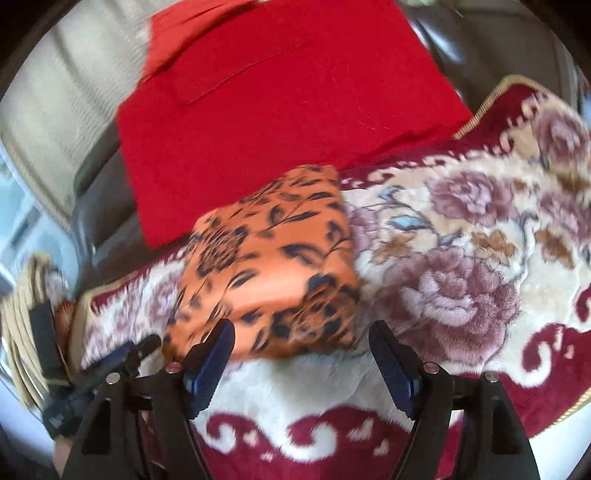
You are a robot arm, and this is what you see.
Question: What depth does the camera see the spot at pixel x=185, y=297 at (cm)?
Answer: The depth is 24.3 centimeters.

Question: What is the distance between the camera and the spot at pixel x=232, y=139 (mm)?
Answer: Estimated at 427 millimeters.

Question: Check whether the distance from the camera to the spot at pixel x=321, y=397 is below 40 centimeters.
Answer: Yes.

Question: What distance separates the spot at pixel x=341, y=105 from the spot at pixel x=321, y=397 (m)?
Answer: Straight line: 0.464 meters.

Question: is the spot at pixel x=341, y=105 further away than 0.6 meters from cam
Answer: No.

